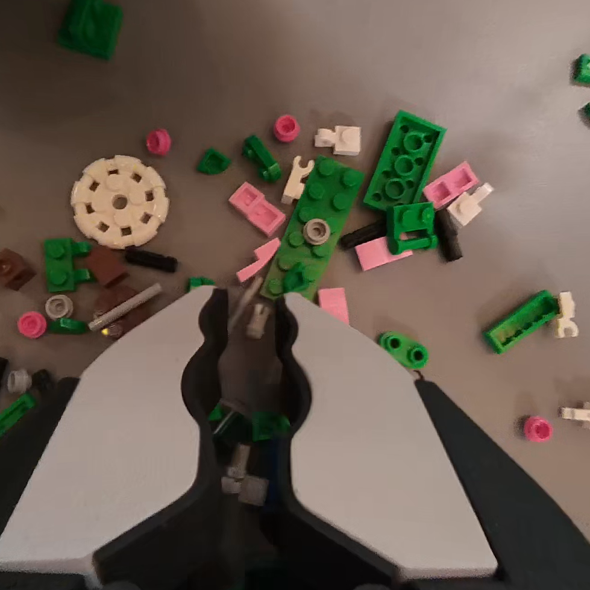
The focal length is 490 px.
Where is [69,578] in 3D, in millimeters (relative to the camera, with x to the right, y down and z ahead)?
(-29, 36, 56)

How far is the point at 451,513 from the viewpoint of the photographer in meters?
0.069

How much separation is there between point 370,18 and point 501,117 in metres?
0.053

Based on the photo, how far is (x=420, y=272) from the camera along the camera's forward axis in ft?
0.524

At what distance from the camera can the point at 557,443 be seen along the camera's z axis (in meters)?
0.158

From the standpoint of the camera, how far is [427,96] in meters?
0.168

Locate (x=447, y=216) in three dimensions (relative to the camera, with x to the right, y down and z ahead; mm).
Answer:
(45, -23, 158)

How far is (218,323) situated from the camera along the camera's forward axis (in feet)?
0.379

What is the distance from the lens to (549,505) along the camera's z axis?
0.073 meters

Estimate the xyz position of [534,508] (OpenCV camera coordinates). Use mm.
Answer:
(34, 31, 72)

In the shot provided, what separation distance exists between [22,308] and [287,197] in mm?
87

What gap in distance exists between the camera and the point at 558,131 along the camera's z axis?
17.3cm

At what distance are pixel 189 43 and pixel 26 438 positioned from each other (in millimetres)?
133

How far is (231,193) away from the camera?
15.4cm

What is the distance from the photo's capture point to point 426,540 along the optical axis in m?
0.065
